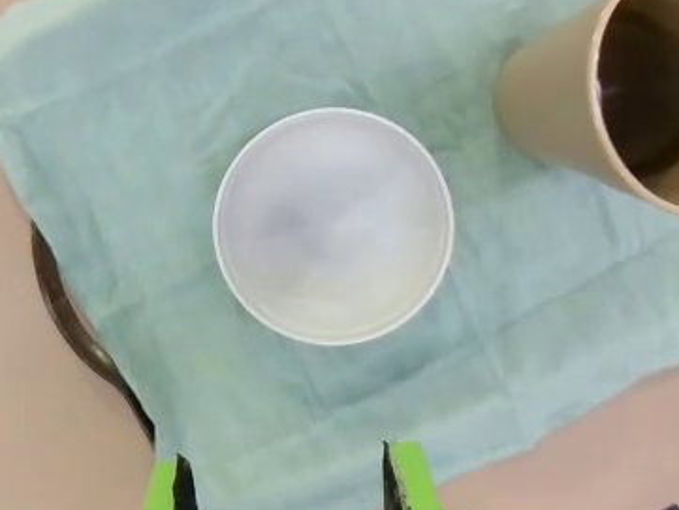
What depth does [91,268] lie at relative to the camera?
1.175 feet

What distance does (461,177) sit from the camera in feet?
1.238

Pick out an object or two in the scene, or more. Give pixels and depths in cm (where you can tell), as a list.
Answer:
- white bowl [331, 226]: 35.7 cm
- tan cup [661, 87]

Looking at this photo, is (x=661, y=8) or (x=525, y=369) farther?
(x=525, y=369)

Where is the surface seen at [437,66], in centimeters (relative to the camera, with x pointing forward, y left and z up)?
(36.1, -5.5, 10.2)

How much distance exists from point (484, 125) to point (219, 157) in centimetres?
14.7

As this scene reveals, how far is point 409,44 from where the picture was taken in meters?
0.356

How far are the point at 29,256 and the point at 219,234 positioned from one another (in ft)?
0.380

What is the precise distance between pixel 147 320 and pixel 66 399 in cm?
7.6

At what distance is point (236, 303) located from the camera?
37.4cm

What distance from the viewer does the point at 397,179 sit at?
1.146ft

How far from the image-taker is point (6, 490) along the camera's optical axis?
38.7cm

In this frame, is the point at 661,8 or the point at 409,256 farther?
the point at 409,256

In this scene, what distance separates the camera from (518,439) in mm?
422

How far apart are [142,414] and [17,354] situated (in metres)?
0.083

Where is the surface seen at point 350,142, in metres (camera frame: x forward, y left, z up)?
(0.348, -0.006, 0.058)

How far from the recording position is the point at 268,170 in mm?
349
